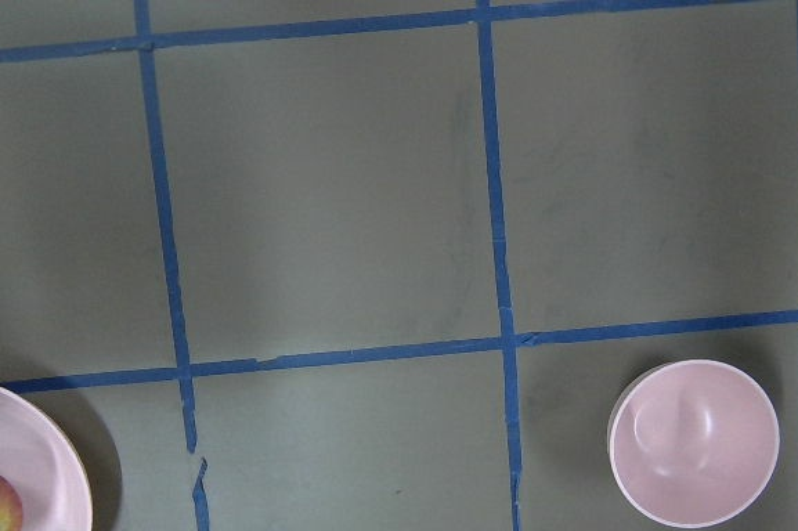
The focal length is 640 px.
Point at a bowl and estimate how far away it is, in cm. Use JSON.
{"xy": [693, 425], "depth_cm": 49.9}
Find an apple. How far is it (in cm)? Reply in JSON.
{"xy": [10, 504], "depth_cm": 46.1}
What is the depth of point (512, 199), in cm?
48.1
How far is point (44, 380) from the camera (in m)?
0.48
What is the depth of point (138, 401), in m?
0.48
